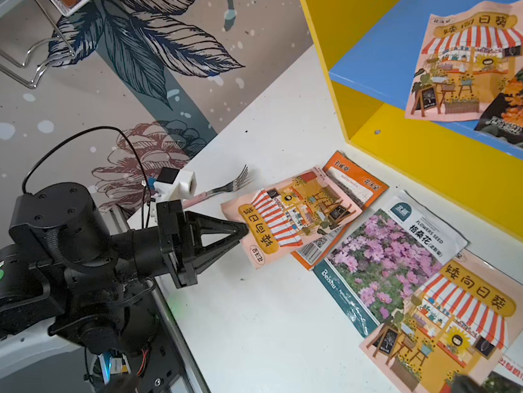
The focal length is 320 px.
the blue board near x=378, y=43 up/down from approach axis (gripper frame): up 7.8 cm
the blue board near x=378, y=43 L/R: right
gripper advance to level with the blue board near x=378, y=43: 42.0 cm
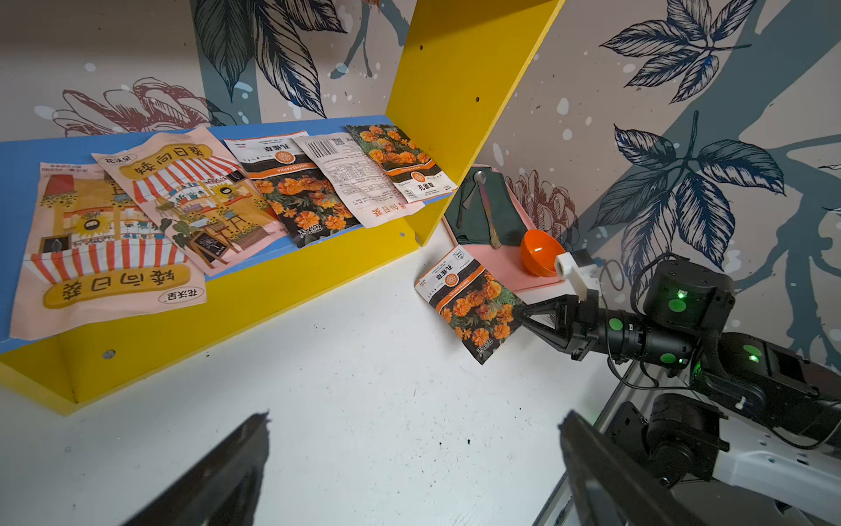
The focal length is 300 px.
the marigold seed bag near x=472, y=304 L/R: right
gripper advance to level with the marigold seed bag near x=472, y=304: 33.2 cm
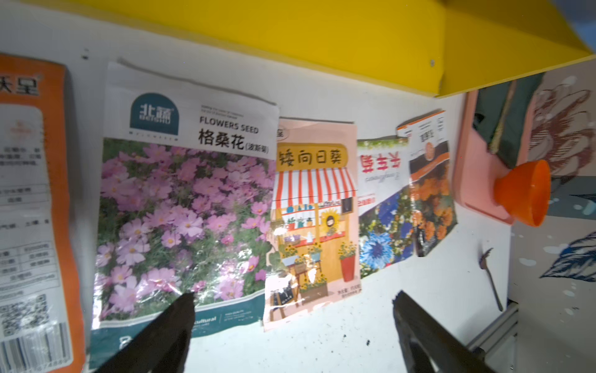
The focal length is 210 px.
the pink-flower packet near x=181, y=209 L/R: left
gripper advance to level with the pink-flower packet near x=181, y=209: 5.8 cm
